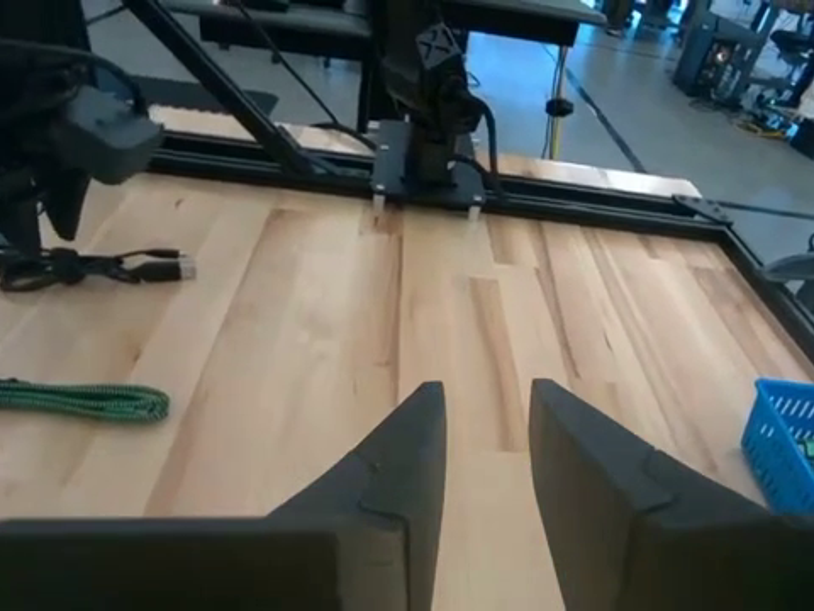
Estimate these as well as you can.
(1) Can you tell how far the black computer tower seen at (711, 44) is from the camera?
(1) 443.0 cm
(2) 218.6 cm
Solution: (1)
